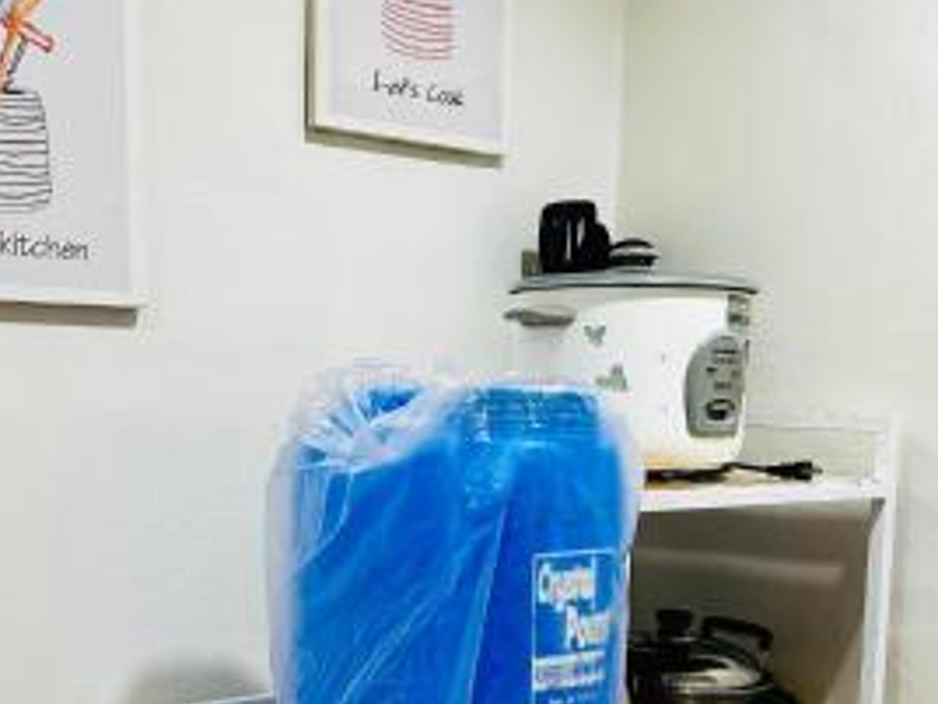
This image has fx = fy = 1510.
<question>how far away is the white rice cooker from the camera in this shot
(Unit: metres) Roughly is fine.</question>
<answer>1.4 metres</answer>
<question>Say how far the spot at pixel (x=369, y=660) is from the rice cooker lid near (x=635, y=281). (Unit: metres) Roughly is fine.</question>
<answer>0.5 metres</answer>
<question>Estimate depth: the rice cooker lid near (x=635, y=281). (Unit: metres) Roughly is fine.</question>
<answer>1.5 metres</answer>
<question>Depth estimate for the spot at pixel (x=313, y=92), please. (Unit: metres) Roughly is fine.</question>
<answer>1.6 metres</answer>
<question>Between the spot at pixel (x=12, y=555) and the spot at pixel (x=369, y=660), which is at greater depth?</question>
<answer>The spot at pixel (x=12, y=555)</answer>
